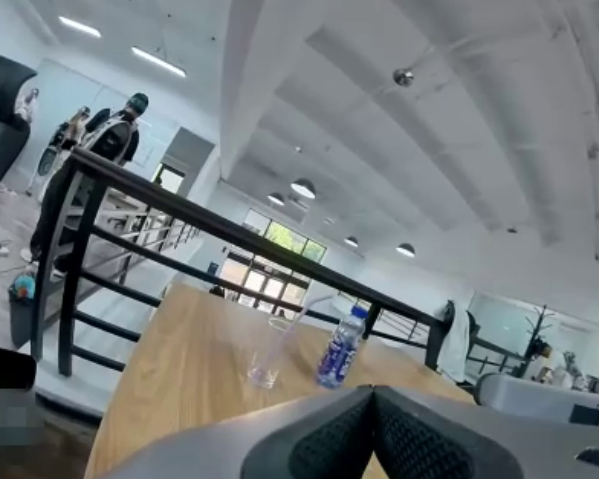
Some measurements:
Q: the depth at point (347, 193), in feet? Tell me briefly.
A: Measured from the camera, point (347, 193) is 22.1 ft away.
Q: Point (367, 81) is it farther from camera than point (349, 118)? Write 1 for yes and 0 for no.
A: 0
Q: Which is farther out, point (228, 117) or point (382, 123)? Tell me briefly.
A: When point (228, 117) and point (382, 123) are compared by camera distance, the farther is point (382, 123).
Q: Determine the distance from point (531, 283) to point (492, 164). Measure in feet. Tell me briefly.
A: Measured point to point, point (531, 283) and point (492, 164) are 9.8 ft apart.
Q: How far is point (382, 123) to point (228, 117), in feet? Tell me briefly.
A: The actual distance between point (382, 123) and point (228, 117) is close to 8.2 ft.
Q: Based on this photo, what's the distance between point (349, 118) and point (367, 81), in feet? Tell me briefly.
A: A string stretched from point (349, 118) to point (367, 81) would measure 3.1 ft.
